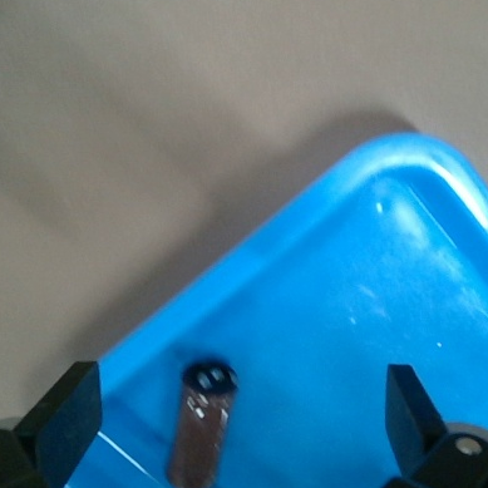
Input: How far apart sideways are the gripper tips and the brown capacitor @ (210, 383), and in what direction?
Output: The TCP must translate sideways to align with the brown capacitor @ (210, 383), by 0.021 m left.
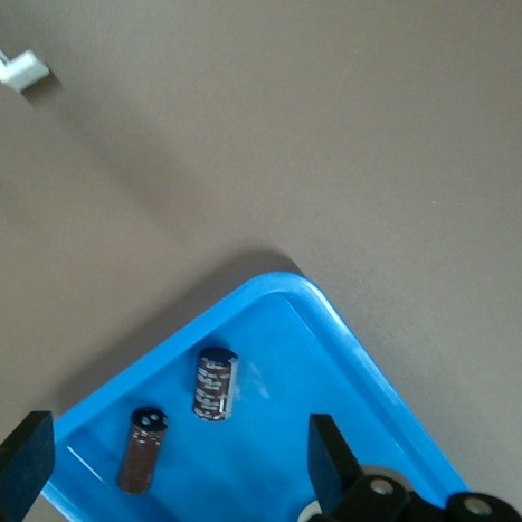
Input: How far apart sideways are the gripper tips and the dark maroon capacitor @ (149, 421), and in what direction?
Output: The TCP must translate sideways to align with the dark maroon capacitor @ (149, 421), by 0.034 m left.
